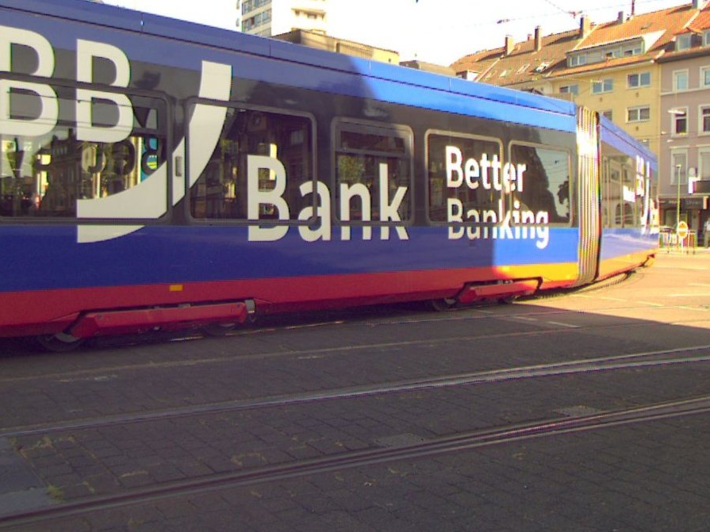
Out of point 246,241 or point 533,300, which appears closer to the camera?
point 246,241

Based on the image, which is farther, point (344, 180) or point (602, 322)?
point (602, 322)

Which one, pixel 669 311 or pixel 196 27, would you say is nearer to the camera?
pixel 196 27

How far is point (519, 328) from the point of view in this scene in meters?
9.47

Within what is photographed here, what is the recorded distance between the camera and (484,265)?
11872 mm

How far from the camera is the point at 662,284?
16.0 meters

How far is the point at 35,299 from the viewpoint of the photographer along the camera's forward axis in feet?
22.1

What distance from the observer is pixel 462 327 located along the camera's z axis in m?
9.54

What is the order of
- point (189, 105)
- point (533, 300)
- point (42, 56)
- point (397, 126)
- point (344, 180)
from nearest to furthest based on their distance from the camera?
point (42, 56), point (189, 105), point (344, 180), point (397, 126), point (533, 300)

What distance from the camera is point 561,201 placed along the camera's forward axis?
46.0ft

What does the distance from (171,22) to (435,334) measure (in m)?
4.33

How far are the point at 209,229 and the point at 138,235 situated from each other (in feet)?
2.91

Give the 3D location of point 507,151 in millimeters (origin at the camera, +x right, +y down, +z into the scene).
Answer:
(2306, -1699, 12261)

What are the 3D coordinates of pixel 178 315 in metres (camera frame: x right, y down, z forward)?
(-1.81, 0.48, 7.88)

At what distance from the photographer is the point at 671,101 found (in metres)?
64.7

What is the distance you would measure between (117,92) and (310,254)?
119 inches

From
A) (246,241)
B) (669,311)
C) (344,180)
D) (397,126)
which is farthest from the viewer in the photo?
(669,311)

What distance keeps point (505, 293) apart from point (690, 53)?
57.5 metres

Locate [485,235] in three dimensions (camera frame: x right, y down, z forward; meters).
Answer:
(1.89, -0.46, 11.81)

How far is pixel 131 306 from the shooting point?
7.48 metres

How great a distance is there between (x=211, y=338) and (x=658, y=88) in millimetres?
64522

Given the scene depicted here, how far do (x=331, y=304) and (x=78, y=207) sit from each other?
498 cm

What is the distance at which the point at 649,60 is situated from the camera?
66.1 meters
